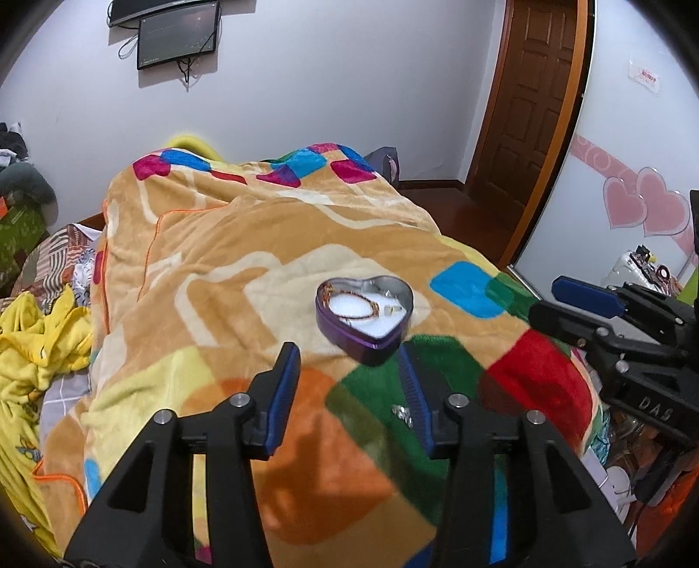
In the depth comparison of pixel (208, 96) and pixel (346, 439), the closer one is pixel (346, 439).
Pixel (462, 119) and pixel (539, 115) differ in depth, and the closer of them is pixel (539, 115).
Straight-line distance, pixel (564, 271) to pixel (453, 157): 141 centimetres.
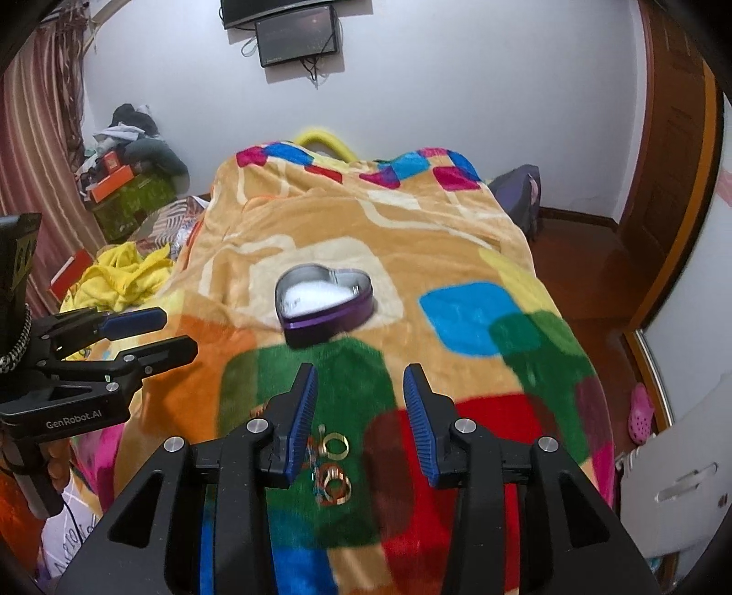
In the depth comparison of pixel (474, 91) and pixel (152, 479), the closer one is pixel (152, 479).
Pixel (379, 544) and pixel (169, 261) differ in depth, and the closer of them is pixel (379, 544).
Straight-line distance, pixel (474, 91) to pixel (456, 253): 132 centimetres.
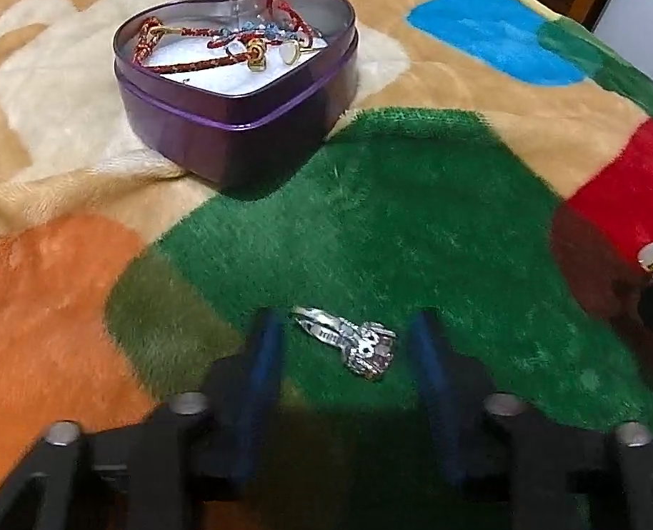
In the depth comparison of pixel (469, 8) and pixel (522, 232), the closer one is pixel (522, 232).
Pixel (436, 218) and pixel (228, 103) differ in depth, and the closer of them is pixel (228, 103).
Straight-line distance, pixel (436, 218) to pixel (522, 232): 3 centimetres.
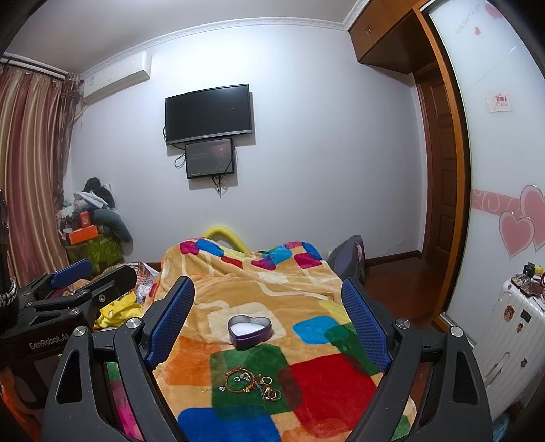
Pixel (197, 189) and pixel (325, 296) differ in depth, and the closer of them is pixel (325, 296).
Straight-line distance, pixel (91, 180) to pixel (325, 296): 224 centimetres.
